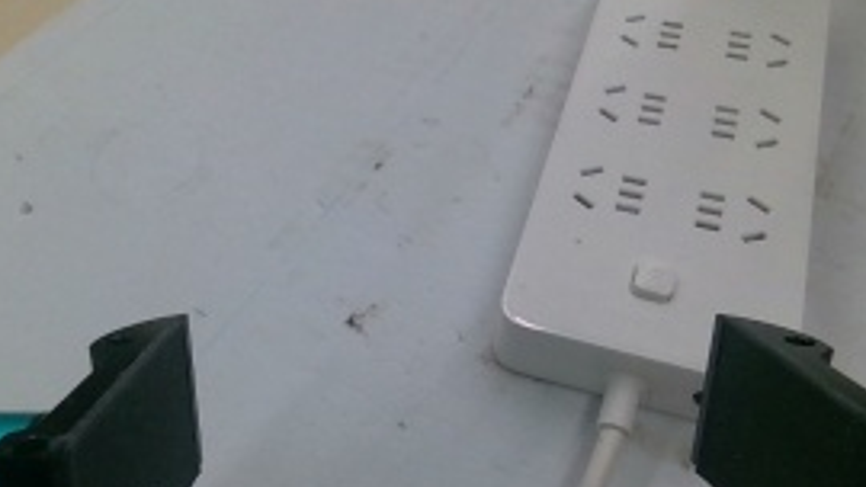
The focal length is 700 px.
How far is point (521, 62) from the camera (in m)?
0.31
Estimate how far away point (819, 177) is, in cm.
26.6
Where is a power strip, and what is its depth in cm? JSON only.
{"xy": [665, 238], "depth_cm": 22.2}
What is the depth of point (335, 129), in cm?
30.1
